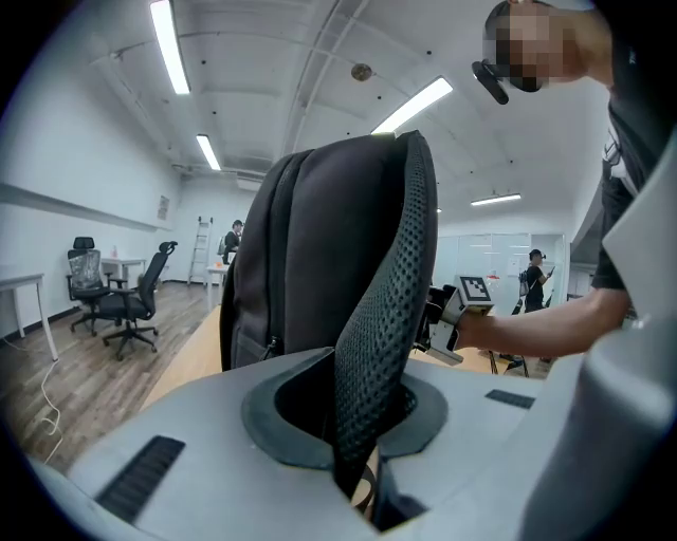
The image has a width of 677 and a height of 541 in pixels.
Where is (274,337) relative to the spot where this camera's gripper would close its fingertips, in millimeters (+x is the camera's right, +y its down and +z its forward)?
(-60, 1, 8)

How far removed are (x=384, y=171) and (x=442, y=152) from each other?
14.125ft

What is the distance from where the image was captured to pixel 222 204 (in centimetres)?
364.6

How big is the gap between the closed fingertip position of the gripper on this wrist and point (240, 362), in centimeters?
11.5

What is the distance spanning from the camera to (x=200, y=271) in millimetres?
3467

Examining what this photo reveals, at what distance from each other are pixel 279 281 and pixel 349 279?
0.051 meters

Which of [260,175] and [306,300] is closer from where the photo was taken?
[306,300]

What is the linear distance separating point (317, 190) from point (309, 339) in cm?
10.2

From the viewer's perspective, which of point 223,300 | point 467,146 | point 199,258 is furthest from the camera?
point 199,258

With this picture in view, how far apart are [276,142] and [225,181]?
2101 millimetres

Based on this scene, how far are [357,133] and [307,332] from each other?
378.8 cm

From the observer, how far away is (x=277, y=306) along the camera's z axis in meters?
0.115

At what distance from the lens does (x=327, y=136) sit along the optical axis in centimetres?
275.6

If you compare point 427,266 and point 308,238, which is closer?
point 427,266

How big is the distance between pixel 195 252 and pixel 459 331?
5147 millimetres

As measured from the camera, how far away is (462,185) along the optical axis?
12.191ft

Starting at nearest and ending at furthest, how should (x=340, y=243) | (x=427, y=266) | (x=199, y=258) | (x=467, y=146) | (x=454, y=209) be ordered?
(x=427, y=266) < (x=340, y=243) < (x=467, y=146) < (x=199, y=258) < (x=454, y=209)

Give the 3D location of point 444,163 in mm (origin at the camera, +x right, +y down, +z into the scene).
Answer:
(2551, -2617, 3052)

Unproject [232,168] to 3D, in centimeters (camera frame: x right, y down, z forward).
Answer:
(-261.4, -248.5, 307.1)

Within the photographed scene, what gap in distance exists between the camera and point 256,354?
12.2 centimetres

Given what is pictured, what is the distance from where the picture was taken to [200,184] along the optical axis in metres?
3.296

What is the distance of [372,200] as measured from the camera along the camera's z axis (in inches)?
3.82

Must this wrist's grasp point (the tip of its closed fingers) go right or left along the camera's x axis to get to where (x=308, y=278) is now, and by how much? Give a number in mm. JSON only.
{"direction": "left", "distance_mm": 28}

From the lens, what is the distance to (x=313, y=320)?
104mm

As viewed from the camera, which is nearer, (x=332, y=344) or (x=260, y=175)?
(x=332, y=344)

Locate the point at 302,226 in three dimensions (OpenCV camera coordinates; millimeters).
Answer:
(-25, -29, 102)

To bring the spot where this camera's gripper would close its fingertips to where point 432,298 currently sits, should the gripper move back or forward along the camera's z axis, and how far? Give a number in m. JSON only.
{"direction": "forward", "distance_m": 0.134}
